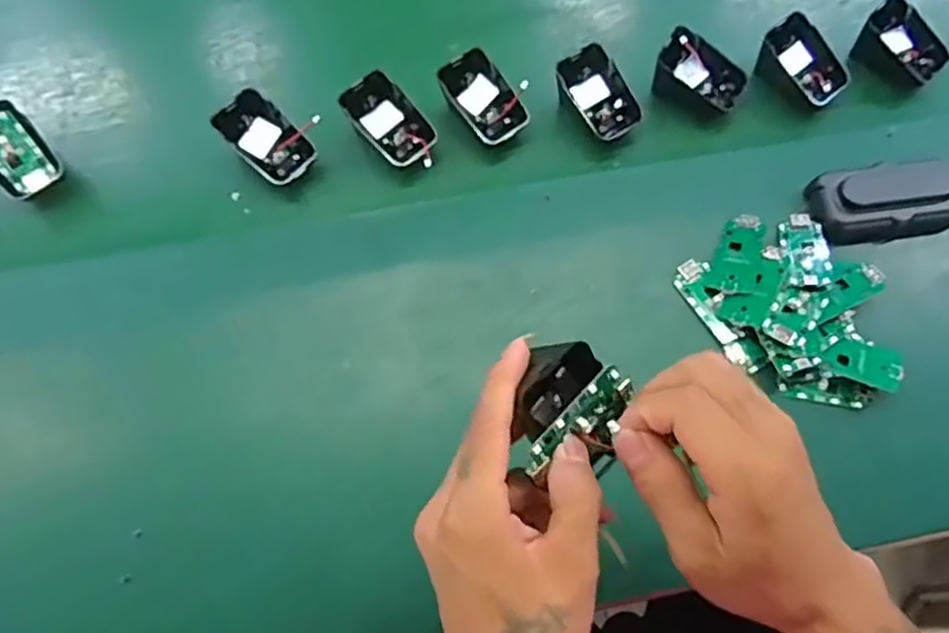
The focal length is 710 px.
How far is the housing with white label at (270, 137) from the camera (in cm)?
51.3
